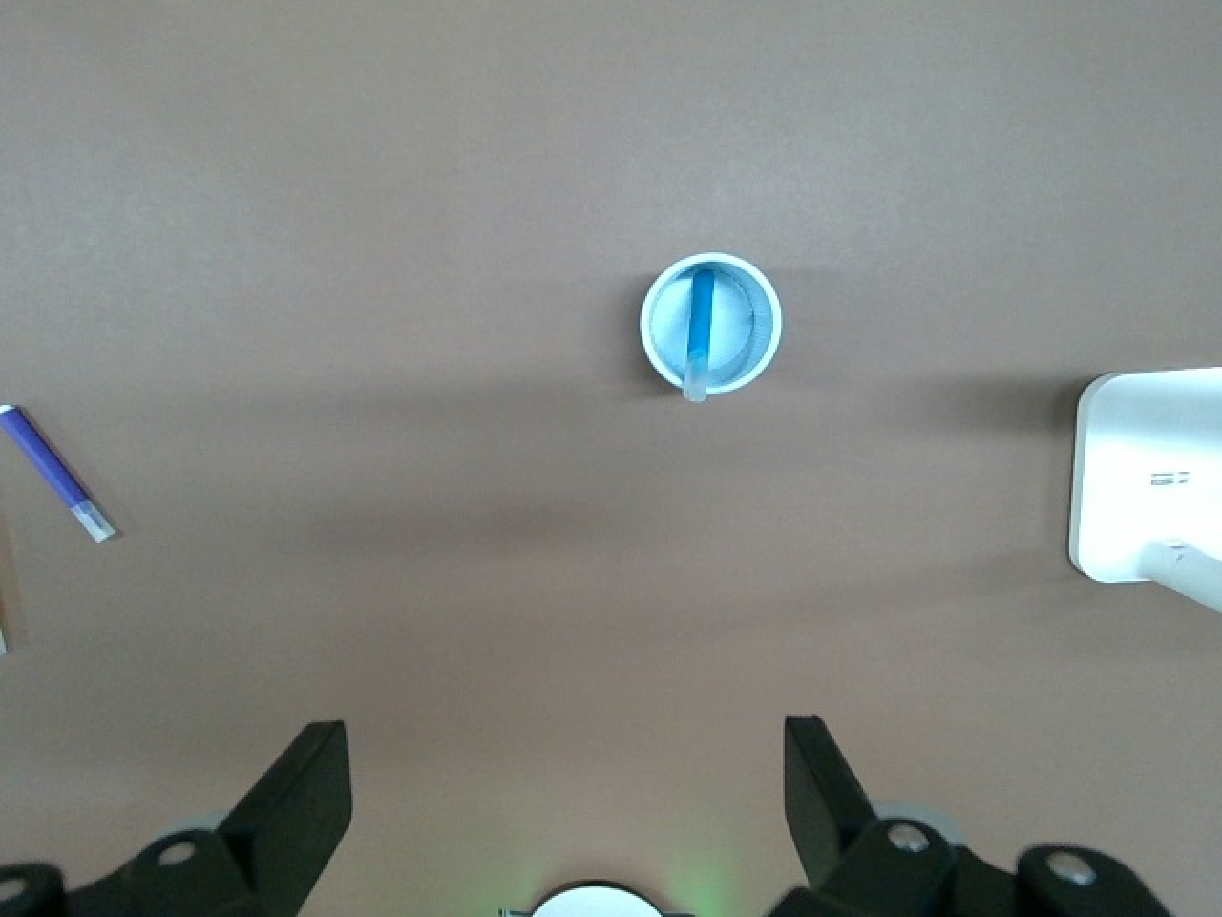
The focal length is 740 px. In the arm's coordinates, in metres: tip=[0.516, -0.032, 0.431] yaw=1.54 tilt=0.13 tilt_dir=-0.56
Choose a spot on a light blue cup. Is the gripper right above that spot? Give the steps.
Light blue cup: pixel (745, 333)
Where the gripper would land: (631, 413)
Offset right in the image ≈ 0.088 m
Offset up in the image ≈ 0.064 m
Image right, in the arm's axes = (cos(yaw), sin(yaw)) = (cos(1.54), sin(1.54)) = (0.031, 1.000)
Image up, in the arm's axes = (-sin(yaw), cos(yaw)) = (-1.000, 0.031)
Move = offset right × image right + offset up × image up = 0.088 × (0.031, 1.000) + 0.064 × (-1.000, 0.031) = (-0.061, 0.090) m
Goal = tip + move = (0.516, -0.032) + (-0.061, 0.090) = (0.455, 0.058) m
Length of the move = √((-0.061)² + 0.090²) = 0.109 m
Lined up (within 0.02 m)? 0.109 ≥ 0.02, so no
